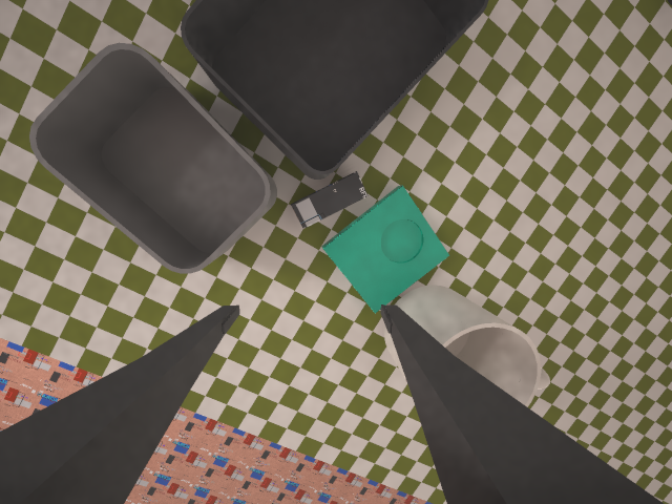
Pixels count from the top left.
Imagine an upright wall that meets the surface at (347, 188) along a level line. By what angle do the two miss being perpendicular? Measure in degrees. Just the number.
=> 0
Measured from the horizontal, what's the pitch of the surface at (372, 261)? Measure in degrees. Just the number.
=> 0
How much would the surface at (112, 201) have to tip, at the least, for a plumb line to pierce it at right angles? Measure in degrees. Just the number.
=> 90
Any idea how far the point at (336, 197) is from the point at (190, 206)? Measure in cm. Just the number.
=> 11
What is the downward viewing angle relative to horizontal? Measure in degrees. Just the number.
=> 77
